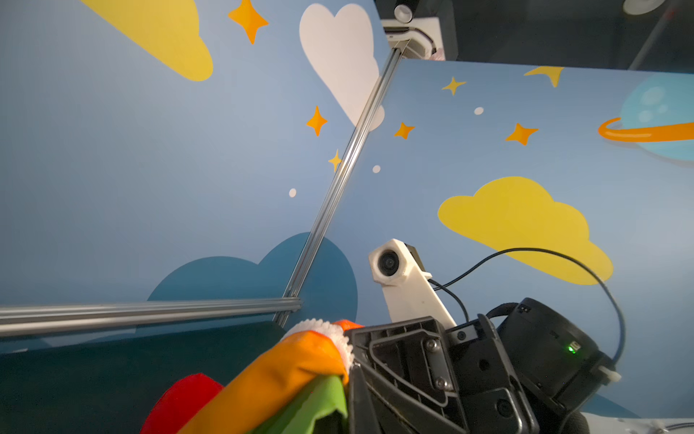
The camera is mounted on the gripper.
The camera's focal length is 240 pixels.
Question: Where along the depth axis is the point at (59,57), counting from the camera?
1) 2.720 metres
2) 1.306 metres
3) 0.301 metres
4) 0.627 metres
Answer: 3

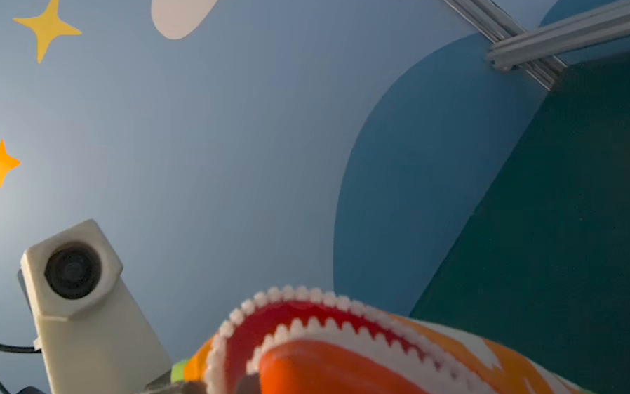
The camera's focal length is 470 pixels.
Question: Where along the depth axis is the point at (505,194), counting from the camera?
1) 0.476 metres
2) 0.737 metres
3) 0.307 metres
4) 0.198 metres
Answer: 2

